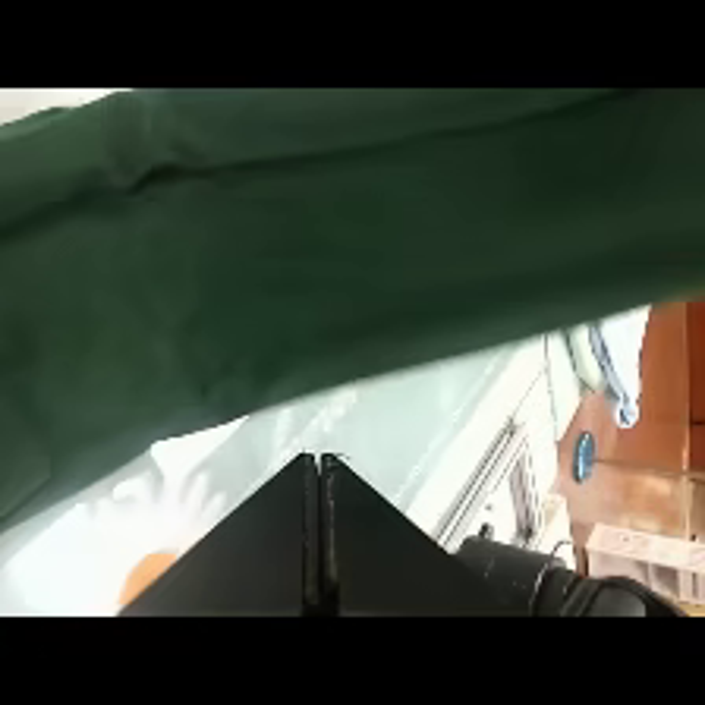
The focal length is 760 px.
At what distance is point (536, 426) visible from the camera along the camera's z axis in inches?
30.01

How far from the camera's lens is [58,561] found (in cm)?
31.4

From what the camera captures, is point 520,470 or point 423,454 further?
point 520,470

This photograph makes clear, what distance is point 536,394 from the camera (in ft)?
2.47

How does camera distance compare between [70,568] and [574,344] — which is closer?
[70,568]

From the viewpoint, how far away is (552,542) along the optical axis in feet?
2.74

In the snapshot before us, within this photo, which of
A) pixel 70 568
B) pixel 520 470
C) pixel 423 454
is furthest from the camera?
pixel 520 470

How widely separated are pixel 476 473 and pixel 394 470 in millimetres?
142

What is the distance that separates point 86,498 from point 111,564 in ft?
0.12

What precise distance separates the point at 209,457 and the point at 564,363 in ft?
1.76

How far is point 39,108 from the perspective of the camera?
0.936 feet

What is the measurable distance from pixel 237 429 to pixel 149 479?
6.1 cm

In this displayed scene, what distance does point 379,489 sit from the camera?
52.6 centimetres

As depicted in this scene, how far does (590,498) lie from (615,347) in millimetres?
222

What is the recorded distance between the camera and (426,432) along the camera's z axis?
57.5cm

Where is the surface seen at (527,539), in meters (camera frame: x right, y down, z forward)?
(0.202, 0.178, 0.769)

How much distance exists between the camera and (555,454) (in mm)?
817

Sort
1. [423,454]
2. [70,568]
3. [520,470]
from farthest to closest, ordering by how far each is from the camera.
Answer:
[520,470], [423,454], [70,568]

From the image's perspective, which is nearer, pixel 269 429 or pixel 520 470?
pixel 269 429

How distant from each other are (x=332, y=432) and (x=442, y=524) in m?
0.19

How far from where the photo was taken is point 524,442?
29.04 inches

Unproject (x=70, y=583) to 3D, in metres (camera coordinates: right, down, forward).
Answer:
(-0.109, 0.093, 0.320)

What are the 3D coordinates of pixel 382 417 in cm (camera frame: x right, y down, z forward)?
(3.7, 3.6, 51.9)
